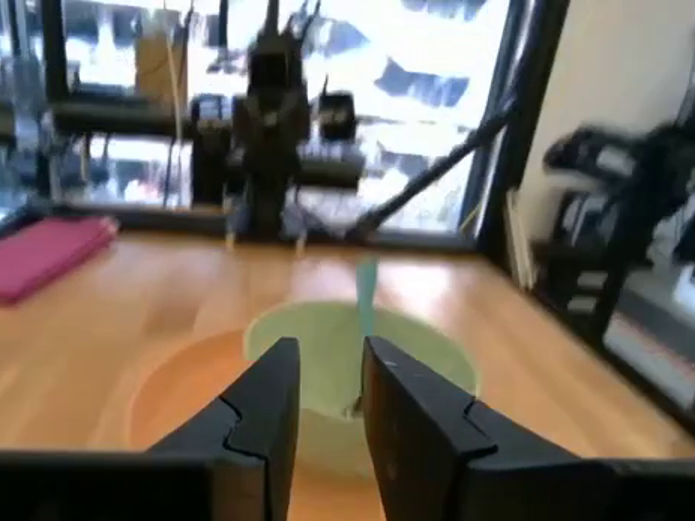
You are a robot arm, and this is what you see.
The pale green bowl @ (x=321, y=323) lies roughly 27.3 centimeters from the fingertips.
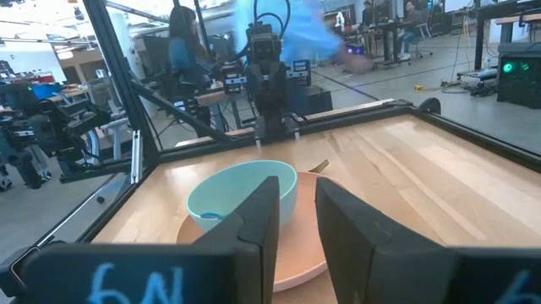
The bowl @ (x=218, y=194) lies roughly 30.3 centimeters from the fingertips.
